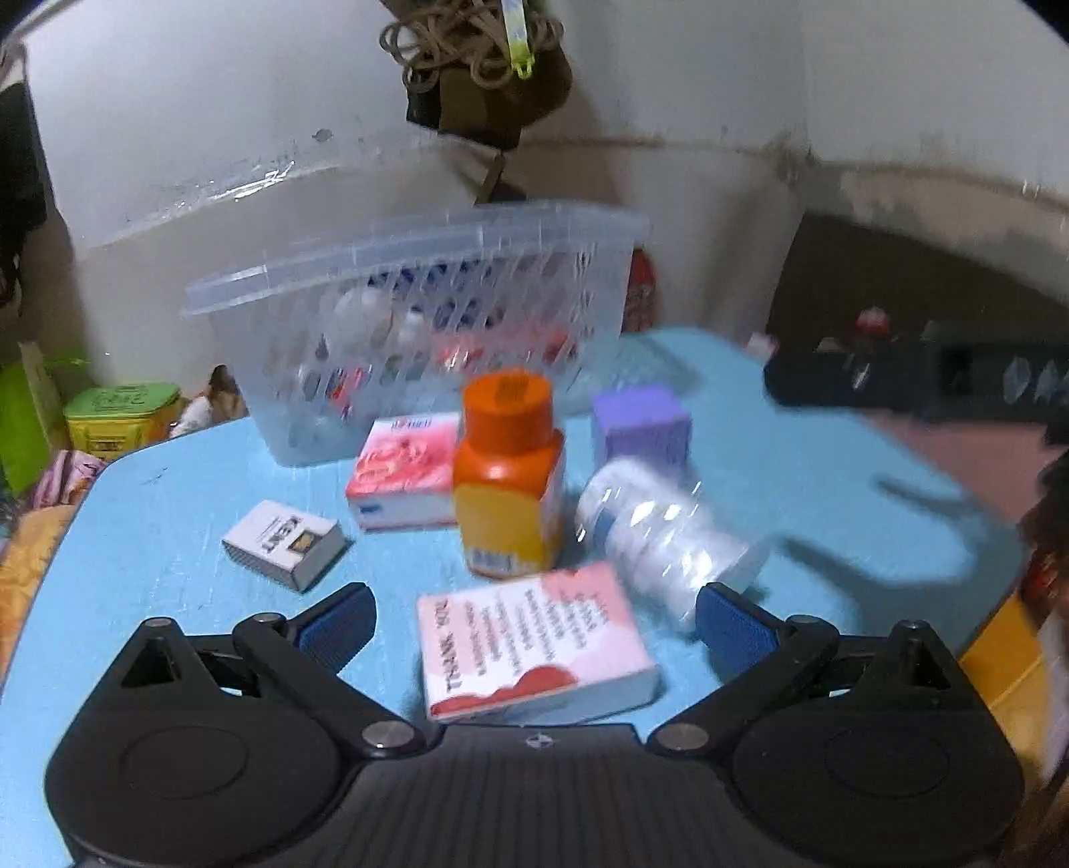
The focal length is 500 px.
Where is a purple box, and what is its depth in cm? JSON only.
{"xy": [642, 421], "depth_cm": 20.4}
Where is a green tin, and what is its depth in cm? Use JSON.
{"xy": [121, 408], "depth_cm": 73.6}
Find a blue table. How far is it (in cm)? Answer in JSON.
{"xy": [154, 535], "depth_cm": 23.6}
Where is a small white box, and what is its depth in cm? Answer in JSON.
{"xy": [284, 545], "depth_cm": 20.5}
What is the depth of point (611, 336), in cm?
29.4
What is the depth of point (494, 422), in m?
0.166
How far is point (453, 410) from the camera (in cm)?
29.1
